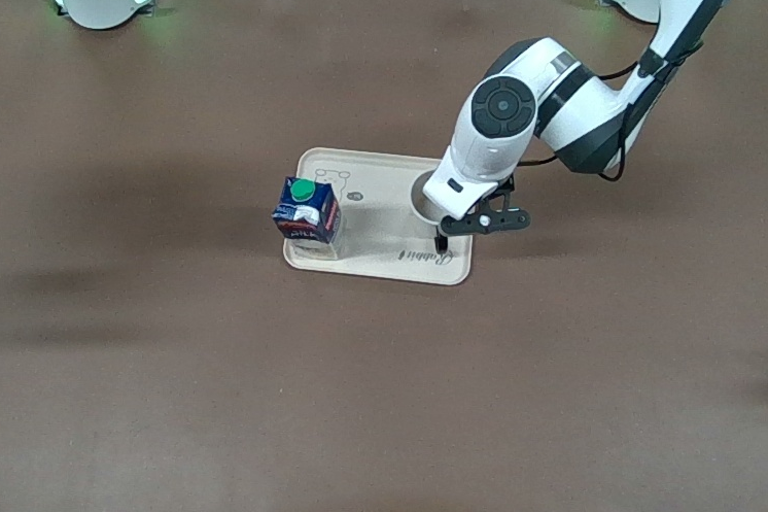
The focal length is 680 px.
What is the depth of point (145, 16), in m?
1.289
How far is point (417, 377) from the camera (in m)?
1.047
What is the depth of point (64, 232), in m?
1.143
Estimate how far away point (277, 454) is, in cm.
101.1
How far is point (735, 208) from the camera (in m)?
1.137
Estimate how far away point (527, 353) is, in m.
1.051
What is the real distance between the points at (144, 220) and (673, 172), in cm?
90.2
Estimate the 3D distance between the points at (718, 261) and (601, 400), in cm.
30.5
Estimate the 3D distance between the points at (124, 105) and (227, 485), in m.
0.689
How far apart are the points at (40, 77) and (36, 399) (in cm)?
58.7
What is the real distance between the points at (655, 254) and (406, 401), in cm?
47.2
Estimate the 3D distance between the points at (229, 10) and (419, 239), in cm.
58.3
